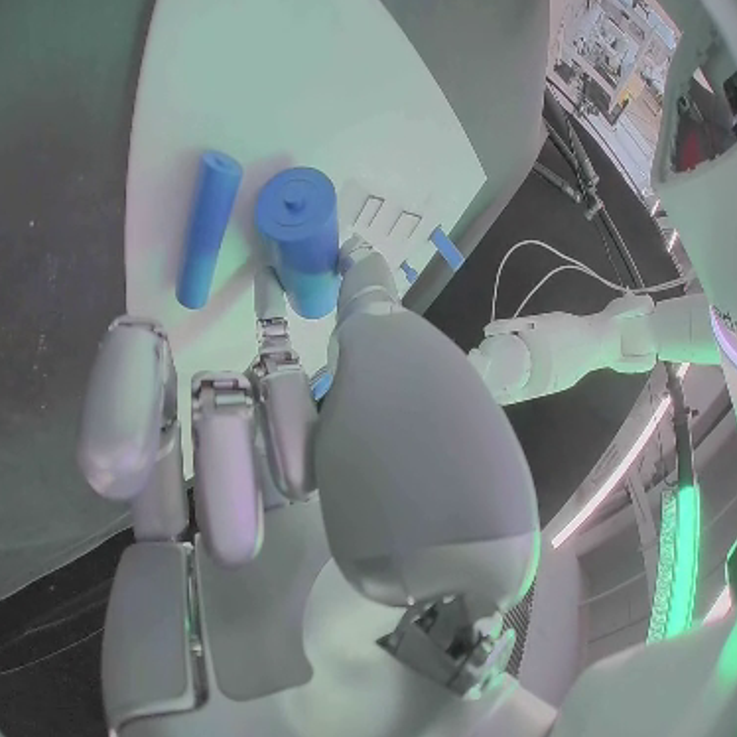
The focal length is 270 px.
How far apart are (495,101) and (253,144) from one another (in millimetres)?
241

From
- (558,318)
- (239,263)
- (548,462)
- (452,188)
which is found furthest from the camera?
(548,462)

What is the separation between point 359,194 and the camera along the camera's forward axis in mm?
136

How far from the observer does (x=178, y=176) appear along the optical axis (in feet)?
0.209

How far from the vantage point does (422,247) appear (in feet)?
0.995

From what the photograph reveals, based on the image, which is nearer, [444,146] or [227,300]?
[227,300]

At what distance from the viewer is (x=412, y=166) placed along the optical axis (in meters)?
0.166

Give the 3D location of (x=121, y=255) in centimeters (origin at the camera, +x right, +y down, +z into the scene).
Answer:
(-9.1, -3.2, 6.7)

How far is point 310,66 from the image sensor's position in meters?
0.069

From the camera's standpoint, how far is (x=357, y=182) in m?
0.137

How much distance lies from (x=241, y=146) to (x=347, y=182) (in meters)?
0.069

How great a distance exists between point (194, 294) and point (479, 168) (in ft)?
1.075

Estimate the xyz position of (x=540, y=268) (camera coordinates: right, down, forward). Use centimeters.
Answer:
(50.2, -21.6, 66.5)

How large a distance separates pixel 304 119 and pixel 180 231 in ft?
0.199

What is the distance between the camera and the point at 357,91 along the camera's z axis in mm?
91

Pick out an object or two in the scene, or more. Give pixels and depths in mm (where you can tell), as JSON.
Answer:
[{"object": "short blue cylinder", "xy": [302, 237]}, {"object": "slimmer blue rod", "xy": [207, 225], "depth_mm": 72}]

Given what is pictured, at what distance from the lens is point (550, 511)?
103.2 cm

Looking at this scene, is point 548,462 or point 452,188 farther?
point 548,462
